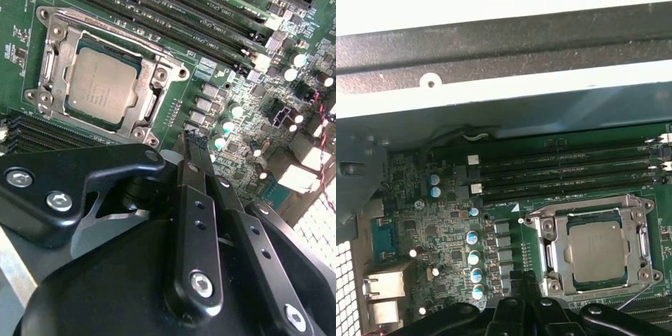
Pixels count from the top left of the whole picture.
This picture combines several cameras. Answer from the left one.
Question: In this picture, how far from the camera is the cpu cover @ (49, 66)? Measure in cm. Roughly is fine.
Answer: 18 cm.

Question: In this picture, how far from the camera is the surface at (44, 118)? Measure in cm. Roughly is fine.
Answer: 21 cm.

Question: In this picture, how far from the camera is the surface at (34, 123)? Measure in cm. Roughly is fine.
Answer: 21 cm.

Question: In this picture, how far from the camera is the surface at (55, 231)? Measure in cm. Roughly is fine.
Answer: 7 cm.

